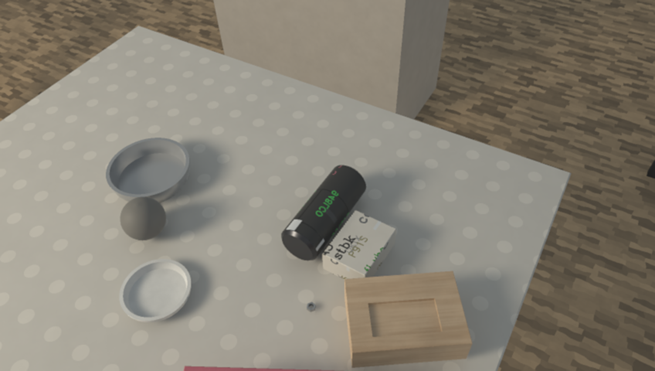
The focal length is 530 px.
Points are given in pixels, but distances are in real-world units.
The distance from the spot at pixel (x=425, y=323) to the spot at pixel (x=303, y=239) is 17 centimeters.
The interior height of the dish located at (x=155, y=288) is 1 centimeter.
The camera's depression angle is 48 degrees.
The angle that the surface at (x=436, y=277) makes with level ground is 0 degrees.
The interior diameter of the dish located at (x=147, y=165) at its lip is 11 centimeters.
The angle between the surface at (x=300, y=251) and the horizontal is 90 degrees.
